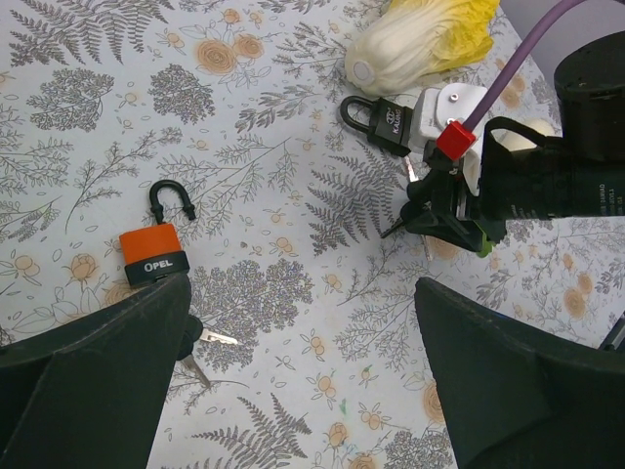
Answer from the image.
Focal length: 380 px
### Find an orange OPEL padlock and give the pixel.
(154,252)

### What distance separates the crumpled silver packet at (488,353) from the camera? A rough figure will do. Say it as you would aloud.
not visible

